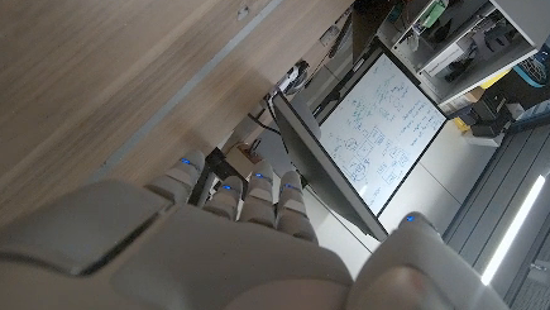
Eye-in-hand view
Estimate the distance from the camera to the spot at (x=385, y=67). I'd estimate 2.02m.
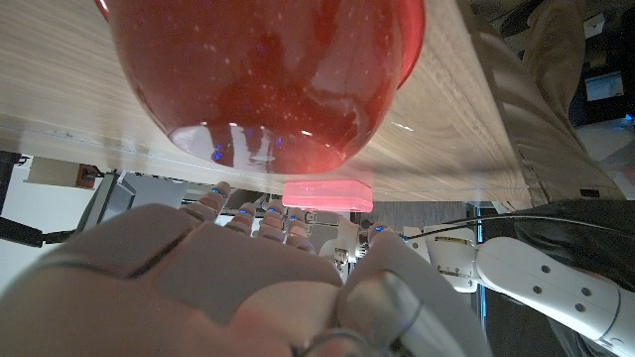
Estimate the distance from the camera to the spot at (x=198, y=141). I'd estimate 0.10m.
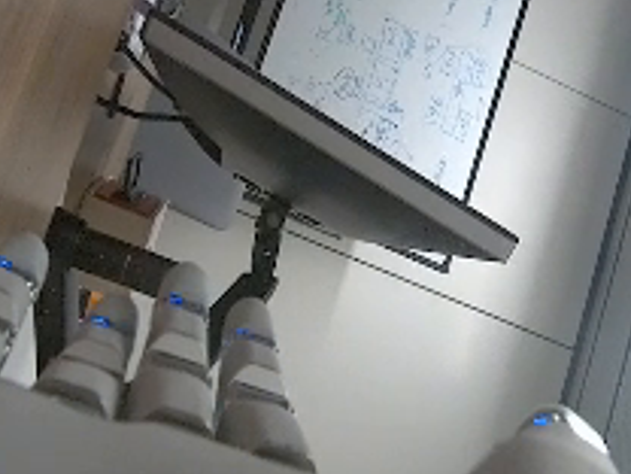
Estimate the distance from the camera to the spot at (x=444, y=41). I'd estimate 2.04m.
